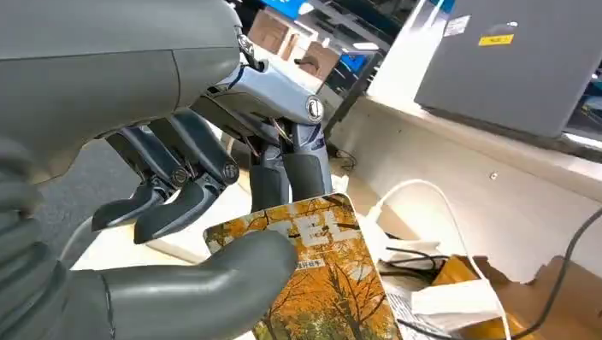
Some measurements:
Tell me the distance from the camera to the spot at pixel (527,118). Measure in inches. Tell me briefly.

The spot at pixel (527,118) sits about 18.5 inches away.

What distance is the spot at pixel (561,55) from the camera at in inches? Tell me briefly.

17.4 inches, roughly.

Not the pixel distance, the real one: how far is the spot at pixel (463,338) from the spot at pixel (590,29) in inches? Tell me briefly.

~15.0 inches

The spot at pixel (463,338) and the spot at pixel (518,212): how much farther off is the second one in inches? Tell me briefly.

Estimated 10.6 inches.

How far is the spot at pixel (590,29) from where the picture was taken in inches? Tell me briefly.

Roughly 16.3 inches from the viewpoint.

